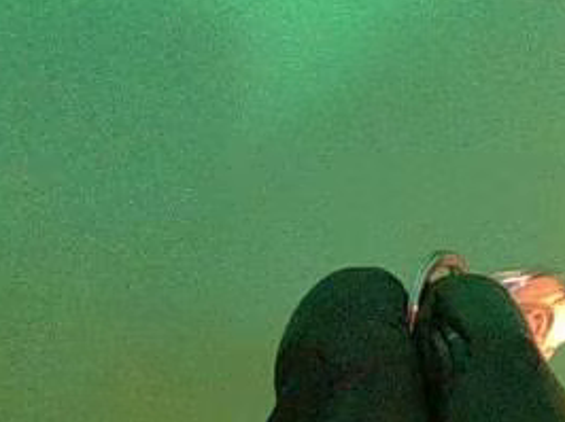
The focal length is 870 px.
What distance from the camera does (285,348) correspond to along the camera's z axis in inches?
3.44

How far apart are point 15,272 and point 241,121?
0.145 feet

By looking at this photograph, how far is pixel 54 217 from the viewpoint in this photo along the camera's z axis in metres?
0.141

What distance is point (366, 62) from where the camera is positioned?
0.149 metres

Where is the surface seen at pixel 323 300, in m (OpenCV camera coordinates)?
(0.004, 0.009, 0.091)

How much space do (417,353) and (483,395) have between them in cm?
1.4

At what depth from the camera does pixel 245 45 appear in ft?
0.460

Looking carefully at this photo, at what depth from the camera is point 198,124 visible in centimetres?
14.3

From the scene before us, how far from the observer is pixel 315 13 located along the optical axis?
142 mm

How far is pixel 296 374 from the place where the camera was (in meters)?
0.078

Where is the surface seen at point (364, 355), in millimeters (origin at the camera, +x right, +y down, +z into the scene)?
(7, 13, 77)

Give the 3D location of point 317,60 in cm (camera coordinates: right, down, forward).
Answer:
(0.6, -2.5, 14.6)

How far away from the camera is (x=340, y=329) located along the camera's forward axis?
0.082 metres

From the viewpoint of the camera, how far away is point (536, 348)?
7.6 centimetres
